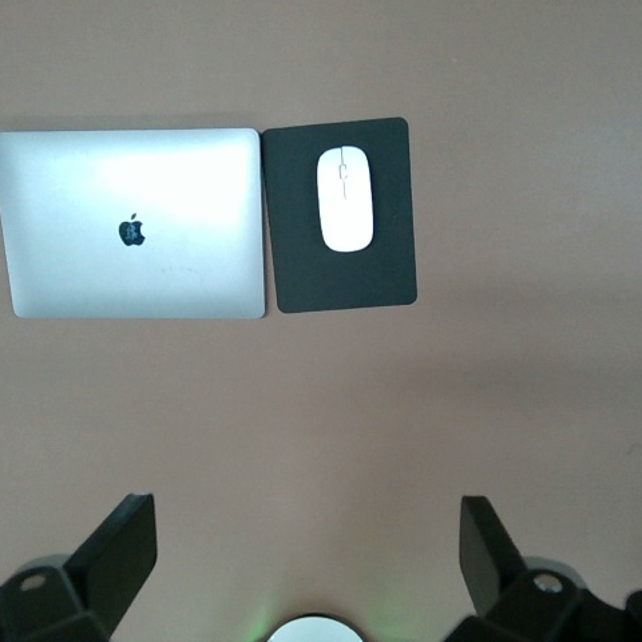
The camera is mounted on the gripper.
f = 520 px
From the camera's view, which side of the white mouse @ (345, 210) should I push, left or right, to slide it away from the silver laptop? Left
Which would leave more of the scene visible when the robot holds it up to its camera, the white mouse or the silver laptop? The white mouse
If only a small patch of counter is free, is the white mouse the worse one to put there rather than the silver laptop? No
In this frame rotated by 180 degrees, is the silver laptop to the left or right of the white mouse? Right
